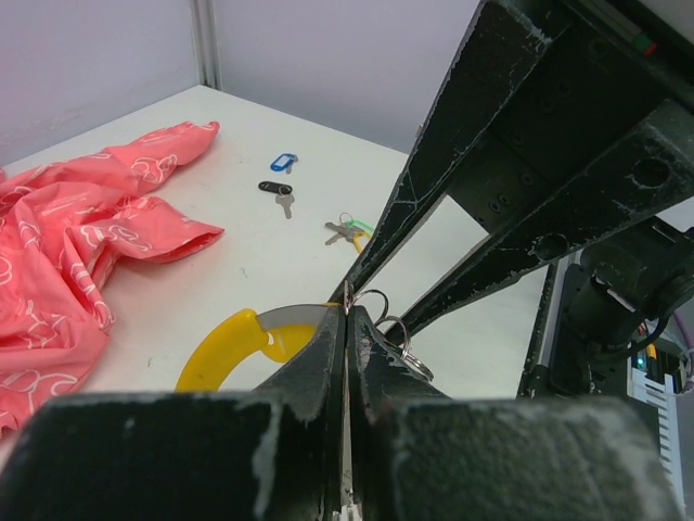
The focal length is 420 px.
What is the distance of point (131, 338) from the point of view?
0.392 metres

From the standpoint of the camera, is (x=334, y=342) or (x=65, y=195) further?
(x=65, y=195)

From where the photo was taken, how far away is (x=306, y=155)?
666 millimetres

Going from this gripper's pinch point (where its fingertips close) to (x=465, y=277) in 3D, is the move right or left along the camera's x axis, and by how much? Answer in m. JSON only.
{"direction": "right", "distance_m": 0.040}

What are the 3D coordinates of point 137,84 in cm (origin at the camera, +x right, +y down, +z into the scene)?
(-37.7, -30.5, 72.9)

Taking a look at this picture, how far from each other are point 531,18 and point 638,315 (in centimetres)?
38.5

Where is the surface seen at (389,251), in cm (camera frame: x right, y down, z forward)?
(1.3, -0.3, 14.9)

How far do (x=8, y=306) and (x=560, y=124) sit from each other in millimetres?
417

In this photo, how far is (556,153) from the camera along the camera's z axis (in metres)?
0.128

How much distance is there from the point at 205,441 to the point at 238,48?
906 mm

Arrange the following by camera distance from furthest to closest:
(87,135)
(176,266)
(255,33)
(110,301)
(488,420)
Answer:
(255,33)
(87,135)
(176,266)
(110,301)
(488,420)

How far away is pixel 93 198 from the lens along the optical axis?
44.7 centimetres

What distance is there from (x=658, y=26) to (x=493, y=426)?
0.115 meters

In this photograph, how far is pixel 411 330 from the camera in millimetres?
153

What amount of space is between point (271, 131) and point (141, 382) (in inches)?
18.78

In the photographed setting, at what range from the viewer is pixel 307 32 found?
0.725 metres

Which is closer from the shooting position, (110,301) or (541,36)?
(541,36)

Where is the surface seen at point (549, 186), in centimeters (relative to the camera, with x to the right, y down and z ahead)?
(6.3, -2.4, 13.6)

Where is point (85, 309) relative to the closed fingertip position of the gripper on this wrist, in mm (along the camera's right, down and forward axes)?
(-218, 22, 195)

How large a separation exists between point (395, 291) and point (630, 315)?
22.9 cm

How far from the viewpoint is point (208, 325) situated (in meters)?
0.412

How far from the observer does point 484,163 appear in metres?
0.151

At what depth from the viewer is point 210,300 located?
435 millimetres

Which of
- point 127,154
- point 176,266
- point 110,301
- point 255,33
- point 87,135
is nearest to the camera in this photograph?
point 110,301

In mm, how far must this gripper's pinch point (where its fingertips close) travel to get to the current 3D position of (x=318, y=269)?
338

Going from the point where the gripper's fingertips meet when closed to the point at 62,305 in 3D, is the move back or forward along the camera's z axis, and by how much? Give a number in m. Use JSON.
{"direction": "forward", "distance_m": 0.192}

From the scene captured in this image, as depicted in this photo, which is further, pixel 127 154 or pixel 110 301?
pixel 127 154
